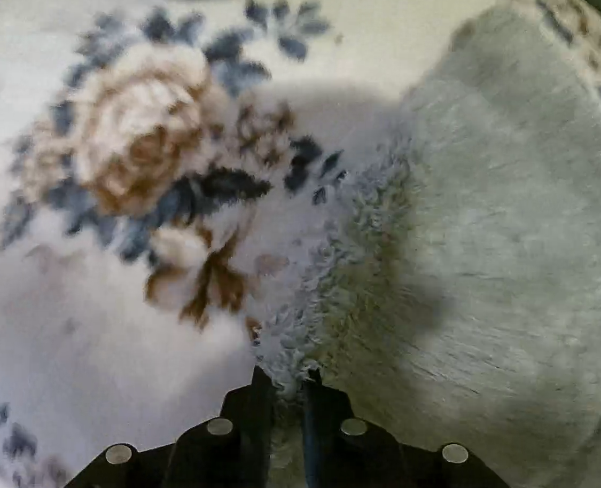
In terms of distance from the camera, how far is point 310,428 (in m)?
0.07

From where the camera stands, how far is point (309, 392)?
90 mm

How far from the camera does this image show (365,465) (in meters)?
0.06

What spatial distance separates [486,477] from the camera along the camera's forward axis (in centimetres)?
5.0

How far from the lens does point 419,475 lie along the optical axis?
0.190ft

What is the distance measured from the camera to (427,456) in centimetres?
6.3

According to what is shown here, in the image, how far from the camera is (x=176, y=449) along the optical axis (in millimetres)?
62

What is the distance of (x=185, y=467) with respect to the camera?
0.183ft
